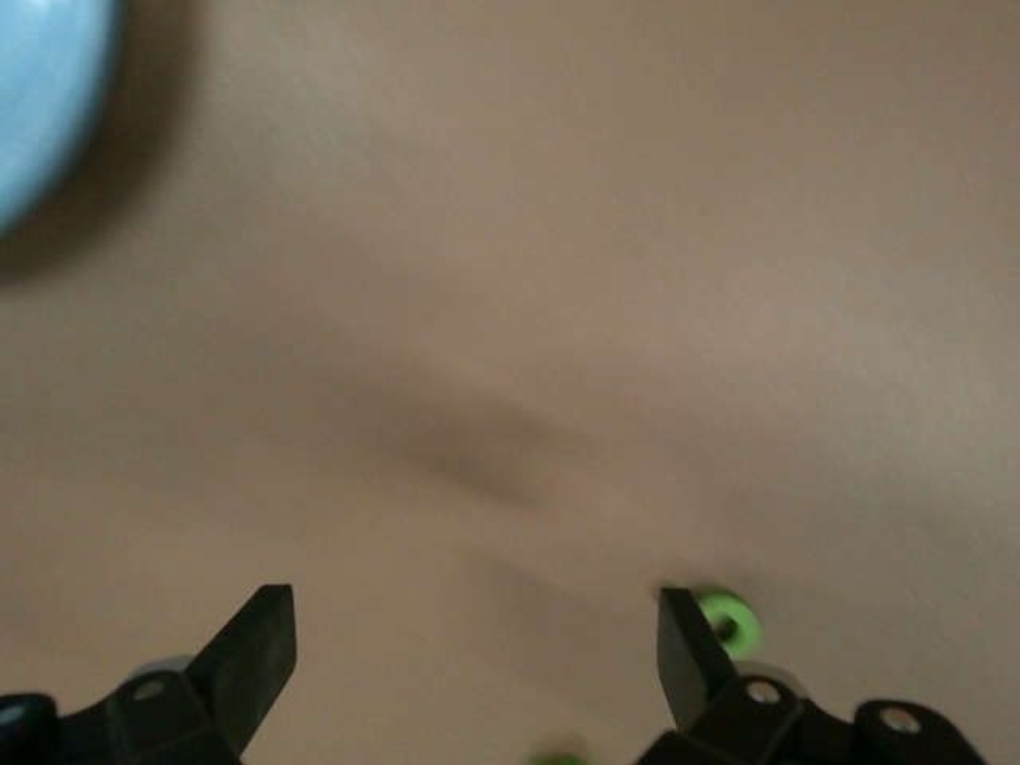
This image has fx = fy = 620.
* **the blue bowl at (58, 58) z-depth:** 18.2 cm.
